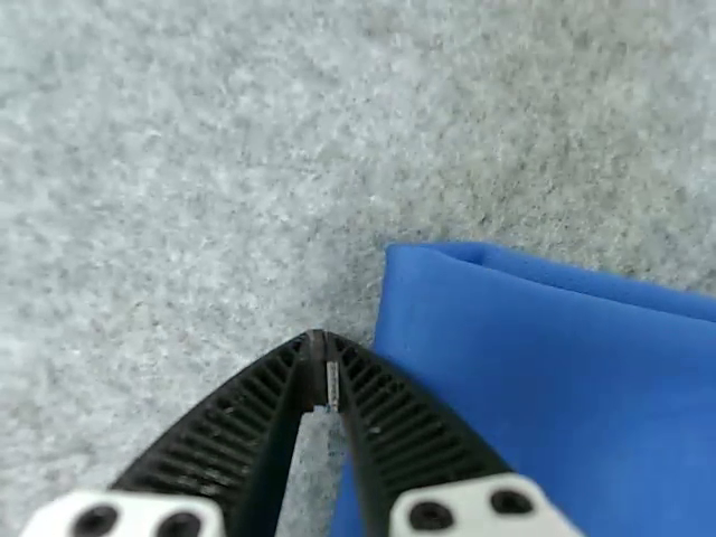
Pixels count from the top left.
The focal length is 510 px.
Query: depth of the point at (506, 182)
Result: 12.6 centimetres from the camera.
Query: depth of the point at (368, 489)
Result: 8.1 centimetres from the camera.
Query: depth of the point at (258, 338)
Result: 12.7 centimetres from the camera.
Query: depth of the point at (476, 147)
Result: 12.3 centimetres from the camera.
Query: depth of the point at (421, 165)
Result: 12.2 centimetres from the camera.
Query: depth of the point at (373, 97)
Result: 11.8 centimetres from the camera.
